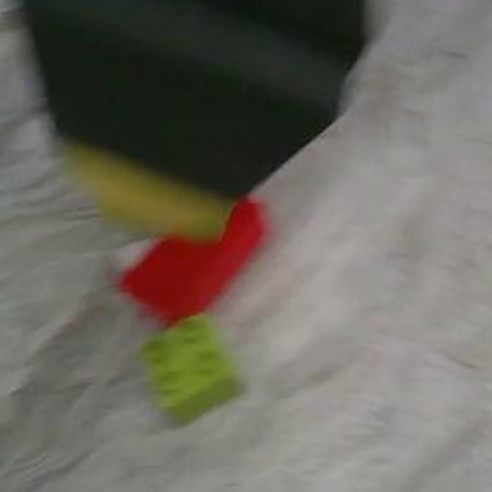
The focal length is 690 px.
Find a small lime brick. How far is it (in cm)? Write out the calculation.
Pixel: (193, 375)
Edges: (167, 330), (210, 410)
Size in pixels = √((210 − 167)² + (410 − 330)²) = 91 px
Actual size ≈ 3.6 cm
Distance = focal length × actual size / size in pixels = 690 × 3.6 / 91 = 27.3 cm
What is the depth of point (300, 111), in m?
0.113
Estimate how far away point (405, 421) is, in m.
0.257
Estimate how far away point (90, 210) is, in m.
0.346
